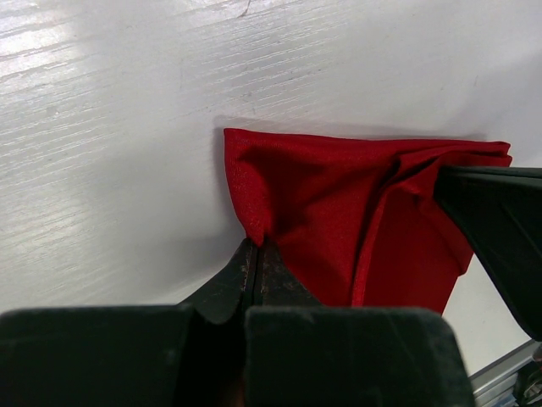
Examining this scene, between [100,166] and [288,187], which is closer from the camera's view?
[100,166]

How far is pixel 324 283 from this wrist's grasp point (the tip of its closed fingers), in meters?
0.05

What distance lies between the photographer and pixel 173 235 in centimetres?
13.6

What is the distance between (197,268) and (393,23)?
5.11 inches

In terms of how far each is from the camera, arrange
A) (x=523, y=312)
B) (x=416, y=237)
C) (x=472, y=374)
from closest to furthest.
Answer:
(x=523, y=312) < (x=416, y=237) < (x=472, y=374)

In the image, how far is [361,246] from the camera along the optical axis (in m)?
0.17

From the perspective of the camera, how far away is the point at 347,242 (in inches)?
6.58

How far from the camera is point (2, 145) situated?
0.10 m

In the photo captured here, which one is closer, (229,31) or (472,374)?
(229,31)

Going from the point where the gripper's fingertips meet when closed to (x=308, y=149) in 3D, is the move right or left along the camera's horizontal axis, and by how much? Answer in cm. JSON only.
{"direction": "right", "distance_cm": 2.0}

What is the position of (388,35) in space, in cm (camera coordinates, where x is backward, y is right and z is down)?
(-13.1, 4.6, -6.9)

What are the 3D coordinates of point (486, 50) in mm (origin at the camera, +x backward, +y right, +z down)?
(-152, 99, -73)

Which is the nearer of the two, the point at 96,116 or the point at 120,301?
the point at 96,116

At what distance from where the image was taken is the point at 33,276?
0.401 feet

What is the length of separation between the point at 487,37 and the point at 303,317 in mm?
174

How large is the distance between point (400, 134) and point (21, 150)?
150mm

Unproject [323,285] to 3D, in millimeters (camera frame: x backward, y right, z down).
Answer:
(-176, 26, 41)

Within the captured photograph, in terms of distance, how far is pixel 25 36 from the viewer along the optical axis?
9.2 cm

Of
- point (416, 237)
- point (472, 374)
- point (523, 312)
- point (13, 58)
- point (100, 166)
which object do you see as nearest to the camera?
point (13, 58)

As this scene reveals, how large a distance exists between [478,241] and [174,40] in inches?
5.93

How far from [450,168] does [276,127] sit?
0.09 meters

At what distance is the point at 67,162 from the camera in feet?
0.36

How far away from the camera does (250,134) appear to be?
0.13 metres

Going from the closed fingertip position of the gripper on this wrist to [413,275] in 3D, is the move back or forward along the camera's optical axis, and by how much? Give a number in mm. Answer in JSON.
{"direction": "forward", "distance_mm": 49}

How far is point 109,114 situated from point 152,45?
0.03 meters

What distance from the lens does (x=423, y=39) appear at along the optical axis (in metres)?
0.14

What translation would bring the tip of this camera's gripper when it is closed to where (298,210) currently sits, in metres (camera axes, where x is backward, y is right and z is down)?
(0.000, 0.017, -0.015)
